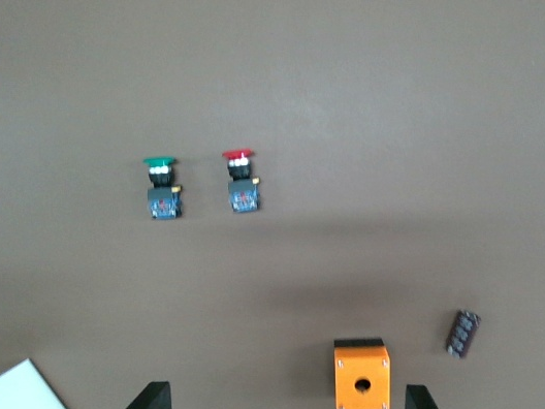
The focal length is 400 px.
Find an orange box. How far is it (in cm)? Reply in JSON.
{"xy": [360, 358], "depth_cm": 52.4}
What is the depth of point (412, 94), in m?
0.511
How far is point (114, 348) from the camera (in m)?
0.589
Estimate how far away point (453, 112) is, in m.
0.515
